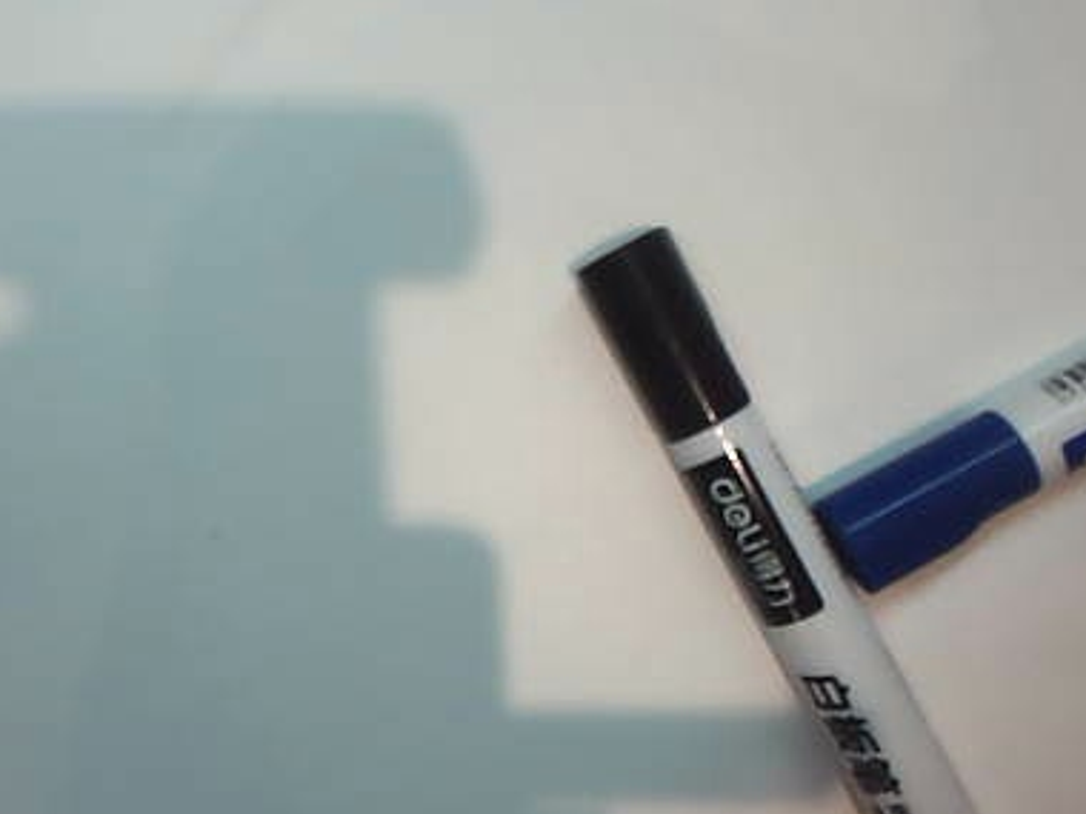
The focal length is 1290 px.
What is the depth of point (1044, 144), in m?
0.209
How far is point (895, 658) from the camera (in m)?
0.212
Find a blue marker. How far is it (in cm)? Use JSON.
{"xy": [918, 495], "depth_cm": 19.6}
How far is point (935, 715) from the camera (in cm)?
21.2
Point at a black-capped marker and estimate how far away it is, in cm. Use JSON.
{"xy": [898, 775], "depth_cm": 19.6}
